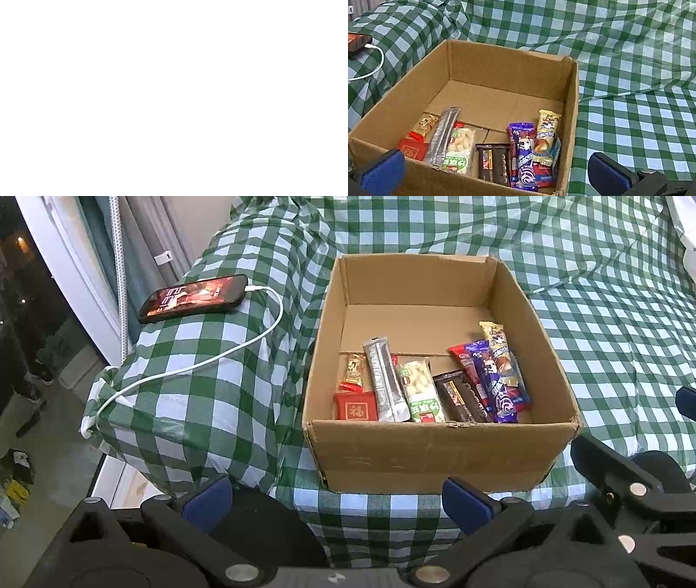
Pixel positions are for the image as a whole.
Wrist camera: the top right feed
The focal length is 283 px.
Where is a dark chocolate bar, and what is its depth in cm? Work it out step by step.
Location: (494, 161)
Edges: (478, 165), (509, 164)
Apparent size = sqrt((509 - 478)^2 + (165 - 164)^2) = 31 px
True size: about 4.7 cm
Distance = focal length * true size / apparent size = 283 * 4.7 / 31 = 42.9 cm
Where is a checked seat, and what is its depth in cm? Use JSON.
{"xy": [669, 136], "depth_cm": 51.8}
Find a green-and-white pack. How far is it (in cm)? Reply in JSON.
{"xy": [460, 151], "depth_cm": 41.5}
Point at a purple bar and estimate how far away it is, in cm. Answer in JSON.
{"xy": [525, 158], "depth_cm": 39.7}
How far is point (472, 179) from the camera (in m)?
0.281
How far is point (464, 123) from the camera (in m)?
0.516
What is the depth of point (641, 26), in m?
0.679
